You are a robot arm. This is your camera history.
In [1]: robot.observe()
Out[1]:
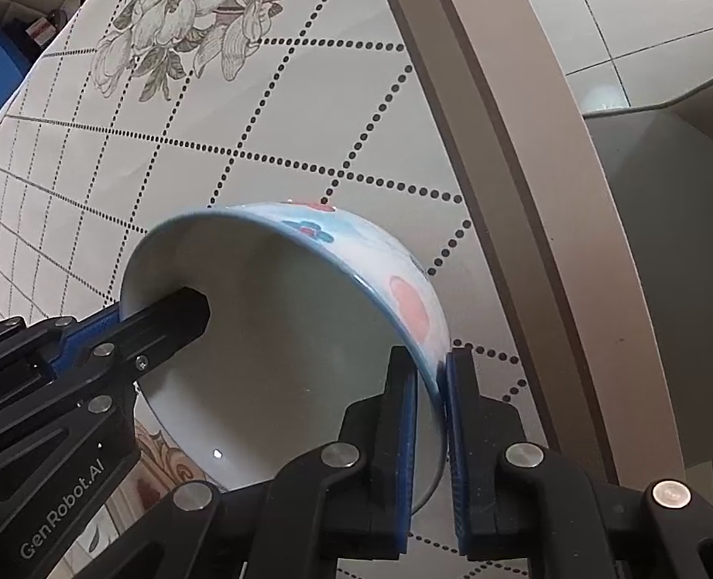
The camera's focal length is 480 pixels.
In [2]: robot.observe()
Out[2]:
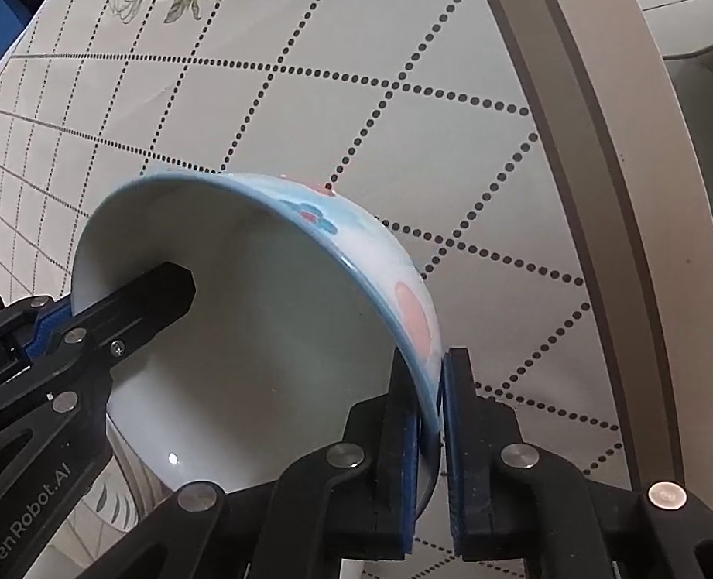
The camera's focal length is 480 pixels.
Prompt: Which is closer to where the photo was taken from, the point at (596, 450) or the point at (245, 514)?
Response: the point at (245, 514)

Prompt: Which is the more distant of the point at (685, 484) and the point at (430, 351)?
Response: the point at (685, 484)

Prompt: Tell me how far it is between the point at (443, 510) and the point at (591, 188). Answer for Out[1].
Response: 16.0 centimeters

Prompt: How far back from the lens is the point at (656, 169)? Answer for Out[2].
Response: 13.8 centimeters

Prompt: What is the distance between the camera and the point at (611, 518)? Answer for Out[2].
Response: 6.4 centimeters

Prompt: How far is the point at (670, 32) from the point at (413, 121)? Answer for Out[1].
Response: 80.4 centimeters

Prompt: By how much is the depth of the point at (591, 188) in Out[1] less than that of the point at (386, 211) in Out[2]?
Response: 4.3 centimeters

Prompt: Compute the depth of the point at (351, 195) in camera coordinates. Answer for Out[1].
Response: 19.8 centimeters

